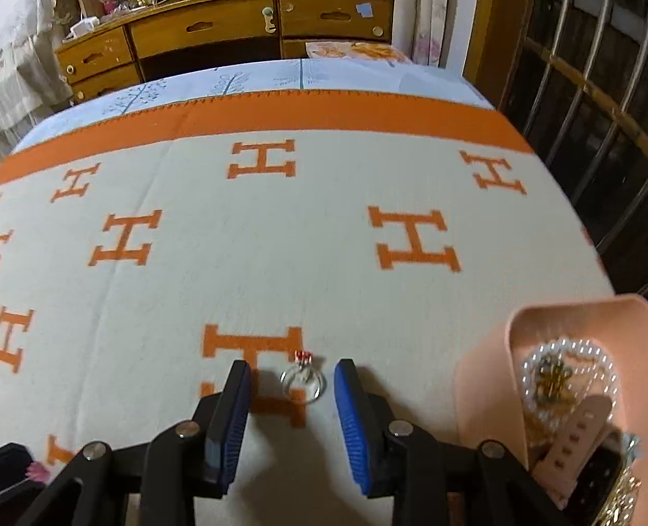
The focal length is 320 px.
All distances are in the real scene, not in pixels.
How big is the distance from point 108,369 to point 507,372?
168 mm

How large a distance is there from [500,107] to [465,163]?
2.209 feet

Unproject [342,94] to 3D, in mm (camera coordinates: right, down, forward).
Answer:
(21, -163, 275)

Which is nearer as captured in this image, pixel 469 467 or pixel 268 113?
pixel 469 467

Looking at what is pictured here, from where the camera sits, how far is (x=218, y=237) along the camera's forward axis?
0.553ft

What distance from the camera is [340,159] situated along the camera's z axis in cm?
21.0

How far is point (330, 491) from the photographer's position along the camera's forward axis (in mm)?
99

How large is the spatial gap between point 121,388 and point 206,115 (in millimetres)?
242

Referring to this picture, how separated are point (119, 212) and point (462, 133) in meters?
0.282

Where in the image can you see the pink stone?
(36, 472)

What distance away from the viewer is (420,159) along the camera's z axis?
0.215m

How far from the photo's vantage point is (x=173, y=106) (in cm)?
27.4

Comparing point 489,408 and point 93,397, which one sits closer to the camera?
point 489,408

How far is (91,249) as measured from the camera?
0.164m

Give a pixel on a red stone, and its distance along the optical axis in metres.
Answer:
(304, 379), 0.125 metres

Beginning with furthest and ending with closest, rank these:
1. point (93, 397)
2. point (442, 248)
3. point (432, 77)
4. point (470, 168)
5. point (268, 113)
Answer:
point (432, 77) → point (268, 113) → point (470, 168) → point (442, 248) → point (93, 397)

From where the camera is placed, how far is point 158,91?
0.308m

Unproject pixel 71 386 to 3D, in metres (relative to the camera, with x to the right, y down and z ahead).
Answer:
(-0.128, 0.061, 0.113)

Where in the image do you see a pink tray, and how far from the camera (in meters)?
[487,370], 0.095 meters

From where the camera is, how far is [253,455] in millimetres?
106
